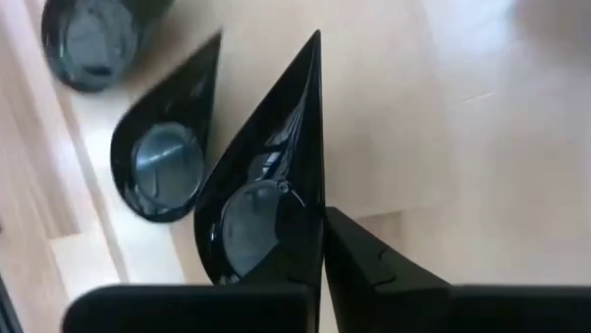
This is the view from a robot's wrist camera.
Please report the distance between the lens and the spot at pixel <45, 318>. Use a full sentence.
Judging by eye, the spot at pixel <45, 318> is 22.7 centimeters from the camera.
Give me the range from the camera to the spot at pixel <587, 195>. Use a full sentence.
Measured from the camera, the spot at pixel <587, 195> is 11.6 centimeters away.
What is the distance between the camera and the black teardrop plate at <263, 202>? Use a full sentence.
The black teardrop plate at <263, 202> has a depth from the camera of 10.8 centimeters.
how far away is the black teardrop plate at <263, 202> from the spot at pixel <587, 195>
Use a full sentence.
Taking depth into account, the spot at pixel <587, 195> and the black teardrop plate at <263, 202> are 11.8 centimeters apart.
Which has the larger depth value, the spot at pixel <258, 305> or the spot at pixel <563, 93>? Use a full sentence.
Between the spot at pixel <258, 305> and the spot at pixel <563, 93>, the greater distance from the camera belongs to the spot at pixel <563, 93>.
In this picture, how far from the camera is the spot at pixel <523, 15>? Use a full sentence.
The spot at pixel <523, 15> is at a depth of 10.7 centimeters.
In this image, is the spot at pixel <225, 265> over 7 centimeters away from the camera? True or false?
true
